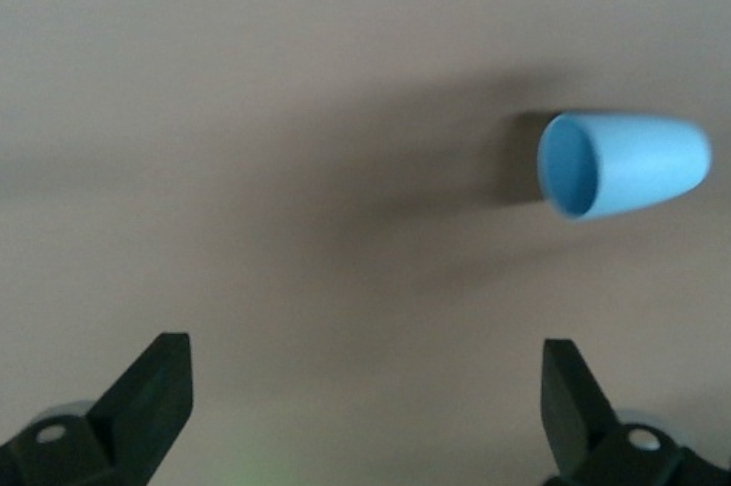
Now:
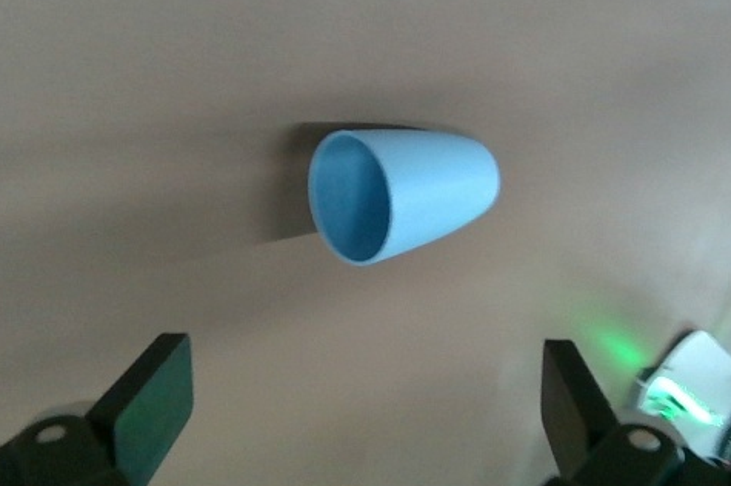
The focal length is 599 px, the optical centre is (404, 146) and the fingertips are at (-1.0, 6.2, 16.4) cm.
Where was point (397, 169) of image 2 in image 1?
[608, 147]
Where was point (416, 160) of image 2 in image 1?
[626, 139]
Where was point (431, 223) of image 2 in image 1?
[639, 192]
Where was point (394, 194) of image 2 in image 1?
[603, 166]
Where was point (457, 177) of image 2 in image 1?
[666, 154]
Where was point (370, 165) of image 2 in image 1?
[591, 145]
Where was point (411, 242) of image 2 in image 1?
[619, 206]
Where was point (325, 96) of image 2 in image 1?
[550, 88]
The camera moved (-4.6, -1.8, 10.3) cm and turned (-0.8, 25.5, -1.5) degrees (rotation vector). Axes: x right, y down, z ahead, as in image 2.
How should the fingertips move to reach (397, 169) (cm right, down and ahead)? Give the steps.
In image 1: (608, 147)
Lens distortion: small
With the camera's turn undone = (608, 147) rotated by (0.8, -25.5, 1.5) degrees = (334, 140)
Shift in x = 334 - 397 = -63 px
Pixels from centre = 334 - 404 = -70 px
Depth = (focal length * move right - pixels from centre * move ahead) / shift = (599 * (-4.6) - (-70) * 10.3) / (-63) = (-2755.4 - (-721)) / (-63) = -2034.4 / (-63) = 32.3 cm
Right of the camera = (x - centre x) * depth / focal length = (397 - 404) * 32.3 / 599 = -0.4 cm
Down from the camera = (y - centre y) * depth / focal length = (169 - 146) * 32.3 / 599 = 1.2 cm
Offset = (right, down, depth) - fingertips = (-0.4, 1.2, 32.3) - (-1.0, 6.2, 16.4) = (0.6, -5.0, 15.9) cm
If I closed now, would that point be between the fingertips? no
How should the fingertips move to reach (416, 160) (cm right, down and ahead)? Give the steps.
In image 1: (626, 139)
Lens distortion: small
With the camera's turn undone = (626, 139) rotated by (0.8, -25.5, 1.5) degrees = (350, 133)
Shift in x = 350 - 416 = -66 px
Pixels from centre = 350 - 404 = -54 px
Depth = (focal length * move right - pixels from centre * move ahead) / shift = (599 * (-4.6) - (-54) * 10.3) / (-66) = (-2755.4 - (-556.2)) / (-66) = -2199.2 / (-66) = 33.3 cm
Right of the camera = (x - centre x) * depth / focal length = (416 - 404) * 33.3 / 599 = 0.7 cm
Down from the camera = (y - centre y) * depth / focal length = (160 - 146) * 33.3 / 599 = 0.8 cm
Offset = (right, down, depth) - fingertips = (0.7, 0.8, 33.3) - (-1.0, 6.2, 16.4) = (1.7, -5.4, 16.9) cm
If I closed now, would that point be between the fingertips? no
